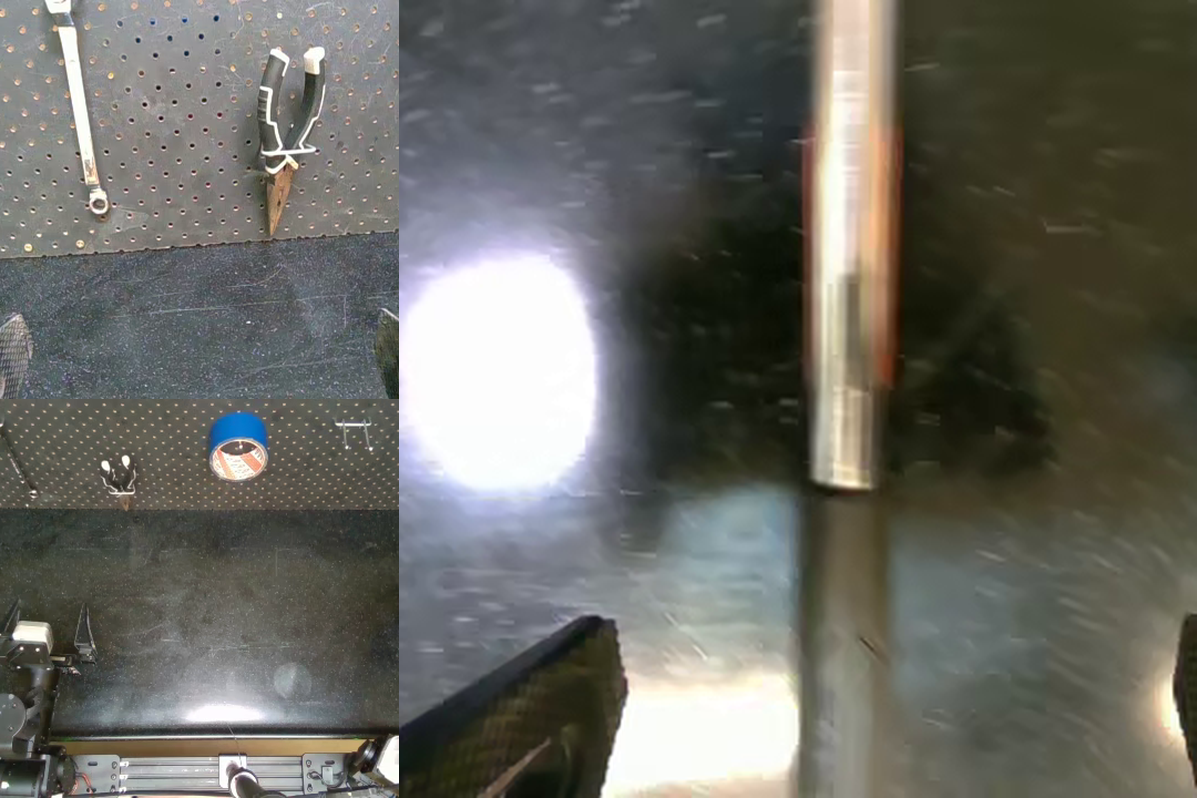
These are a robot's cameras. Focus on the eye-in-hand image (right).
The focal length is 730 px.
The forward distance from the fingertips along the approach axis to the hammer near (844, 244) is 2.3 cm.
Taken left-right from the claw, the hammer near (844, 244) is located 0.8 cm left.
